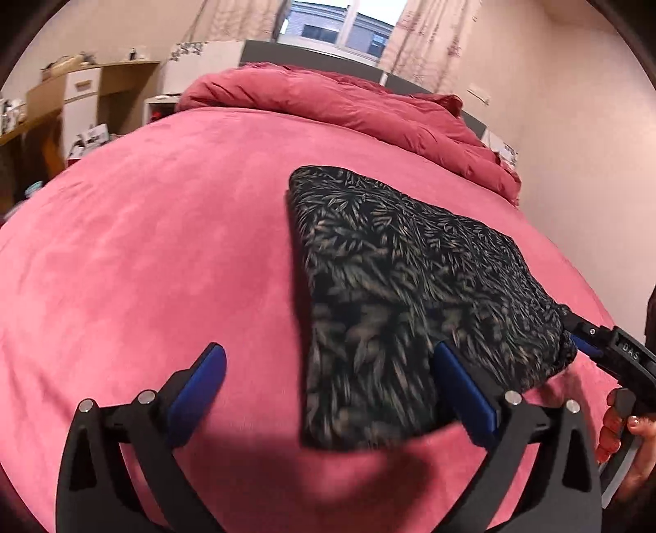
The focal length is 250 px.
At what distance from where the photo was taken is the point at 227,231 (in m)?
0.205

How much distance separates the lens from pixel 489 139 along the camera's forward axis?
61.47 inches

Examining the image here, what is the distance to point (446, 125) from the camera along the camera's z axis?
1.157 meters

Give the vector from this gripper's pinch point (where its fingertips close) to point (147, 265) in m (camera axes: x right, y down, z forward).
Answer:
(-0.128, -0.043, 0.017)

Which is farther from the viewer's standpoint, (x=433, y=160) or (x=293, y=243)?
(x=433, y=160)

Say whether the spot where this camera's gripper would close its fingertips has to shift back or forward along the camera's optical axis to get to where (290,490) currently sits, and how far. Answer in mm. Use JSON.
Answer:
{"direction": "back", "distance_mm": 49}

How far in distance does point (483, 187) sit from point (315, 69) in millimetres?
1184

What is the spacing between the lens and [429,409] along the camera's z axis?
3.79 inches

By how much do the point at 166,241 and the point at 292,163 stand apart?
10.91 inches

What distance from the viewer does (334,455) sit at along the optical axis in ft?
0.329

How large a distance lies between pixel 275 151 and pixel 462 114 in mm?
1832

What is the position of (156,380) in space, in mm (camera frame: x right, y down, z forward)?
(-85, 51, 97)

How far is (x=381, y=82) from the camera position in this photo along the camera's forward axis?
50.49 inches

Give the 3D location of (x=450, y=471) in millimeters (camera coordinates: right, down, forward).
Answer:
(73, 115, 103)

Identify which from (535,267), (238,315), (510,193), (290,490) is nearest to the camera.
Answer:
(290,490)

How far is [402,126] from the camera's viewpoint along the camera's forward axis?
0.871 m

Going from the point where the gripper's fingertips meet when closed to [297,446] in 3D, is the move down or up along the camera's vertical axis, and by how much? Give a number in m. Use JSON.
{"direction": "down", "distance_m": 0.044}

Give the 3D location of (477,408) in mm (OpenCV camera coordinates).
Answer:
(51, 45, 67)

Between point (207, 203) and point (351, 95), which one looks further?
point (351, 95)

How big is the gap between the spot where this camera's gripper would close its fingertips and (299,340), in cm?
2.2

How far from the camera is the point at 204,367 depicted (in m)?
0.089

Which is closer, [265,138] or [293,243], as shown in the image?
[293,243]

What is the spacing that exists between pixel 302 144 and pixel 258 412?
526mm

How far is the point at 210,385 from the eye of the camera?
3.65 inches

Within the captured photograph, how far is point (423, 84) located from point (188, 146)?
1.743 m

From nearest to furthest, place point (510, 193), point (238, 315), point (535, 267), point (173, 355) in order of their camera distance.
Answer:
point (173, 355) → point (238, 315) → point (535, 267) → point (510, 193)

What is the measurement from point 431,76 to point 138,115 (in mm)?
2121
